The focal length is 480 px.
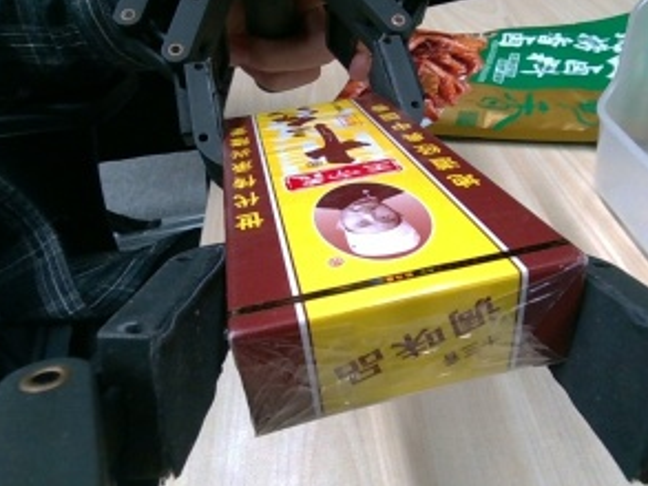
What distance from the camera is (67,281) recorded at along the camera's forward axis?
0.322 m

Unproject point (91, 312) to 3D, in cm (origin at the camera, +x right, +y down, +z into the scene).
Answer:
(-15.4, 4.6, 32.3)

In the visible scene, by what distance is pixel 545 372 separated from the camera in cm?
18.7

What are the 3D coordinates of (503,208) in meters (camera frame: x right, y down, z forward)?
(0.033, -0.006, 0.087)

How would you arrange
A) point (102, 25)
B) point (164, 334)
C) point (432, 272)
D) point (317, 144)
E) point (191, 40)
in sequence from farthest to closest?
point (102, 25), point (191, 40), point (317, 144), point (432, 272), point (164, 334)

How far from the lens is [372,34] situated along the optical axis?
0.176 meters

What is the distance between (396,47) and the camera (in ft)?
0.548

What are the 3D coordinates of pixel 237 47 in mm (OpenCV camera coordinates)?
(-42, -96, 236)

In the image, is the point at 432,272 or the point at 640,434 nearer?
the point at 640,434

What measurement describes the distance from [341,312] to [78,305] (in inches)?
11.35

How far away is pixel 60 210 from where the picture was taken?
427mm

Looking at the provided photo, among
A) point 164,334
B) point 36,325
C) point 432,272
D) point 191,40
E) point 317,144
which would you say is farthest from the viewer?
point 36,325

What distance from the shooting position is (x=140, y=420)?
67 mm

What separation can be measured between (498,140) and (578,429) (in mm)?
186

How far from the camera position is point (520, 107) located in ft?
1.011

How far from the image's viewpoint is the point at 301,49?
23.4 cm

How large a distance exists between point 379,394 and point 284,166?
6.6 cm

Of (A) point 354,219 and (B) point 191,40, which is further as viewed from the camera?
(B) point 191,40

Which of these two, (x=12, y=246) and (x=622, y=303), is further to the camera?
(x=12, y=246)

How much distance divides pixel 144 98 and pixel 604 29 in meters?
1.049

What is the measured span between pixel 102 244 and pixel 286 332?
432mm

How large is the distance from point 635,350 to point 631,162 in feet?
0.530

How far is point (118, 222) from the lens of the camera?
1324 mm
